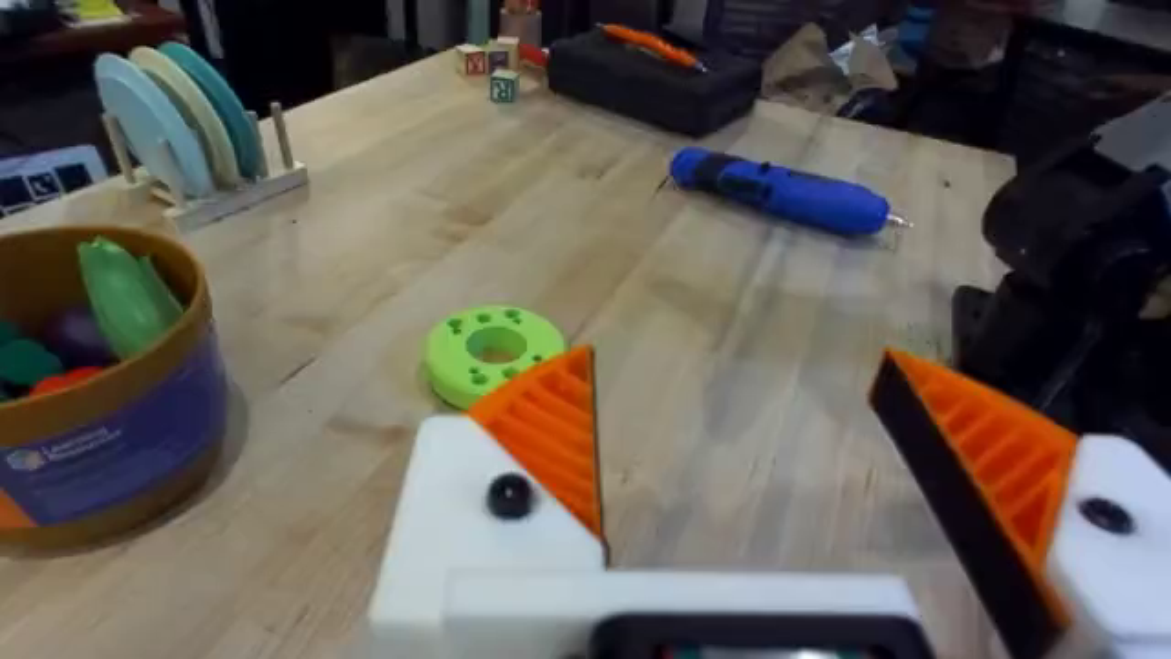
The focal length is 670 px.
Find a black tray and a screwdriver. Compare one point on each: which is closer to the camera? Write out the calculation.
Black tray: at (650, 74), depth ≈ 76.7 cm
Screwdriver: at (784, 191), depth ≈ 61.7 cm
Compare the depths: 61.7 < 76.7
Closer: screwdriver
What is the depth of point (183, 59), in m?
0.507
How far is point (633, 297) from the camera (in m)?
0.510
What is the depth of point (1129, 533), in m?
0.088
